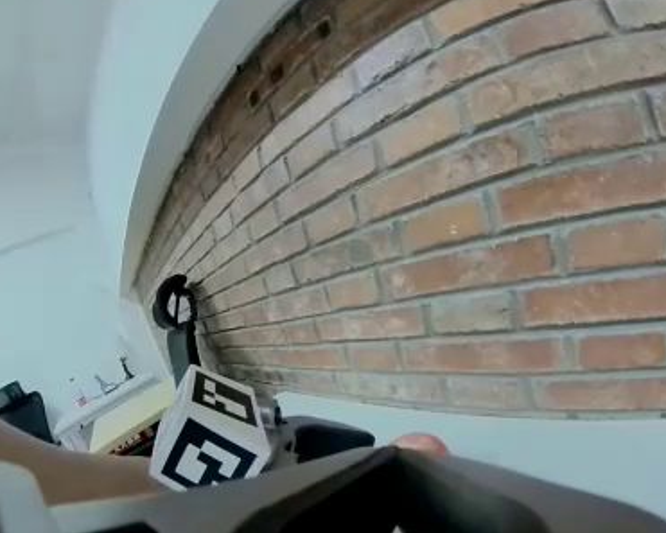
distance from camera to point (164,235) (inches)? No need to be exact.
It's roughly 43 in from the lens.

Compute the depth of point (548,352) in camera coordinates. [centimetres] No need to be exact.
Around 23 cm.

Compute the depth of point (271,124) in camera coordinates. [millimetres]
Around 488 mm.

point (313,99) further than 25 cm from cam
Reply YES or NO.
YES.

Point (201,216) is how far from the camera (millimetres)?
Point (201,216) sits about 771 mm away.

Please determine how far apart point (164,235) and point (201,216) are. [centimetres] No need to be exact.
~44 cm

